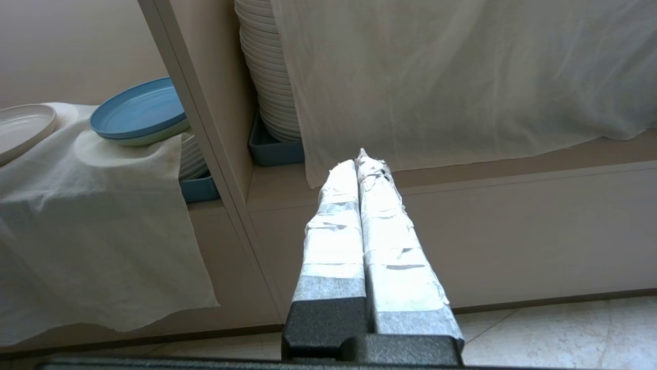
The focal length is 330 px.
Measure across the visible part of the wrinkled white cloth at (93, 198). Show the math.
Physical size ≈ 39.9 cm
Endpoints: (82, 105), (109, 327)
Apparent size = √((109 - 82)² + (327 - 105)²) = 224 px
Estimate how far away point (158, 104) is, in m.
0.574
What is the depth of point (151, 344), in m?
0.745
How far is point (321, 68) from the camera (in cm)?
44.0
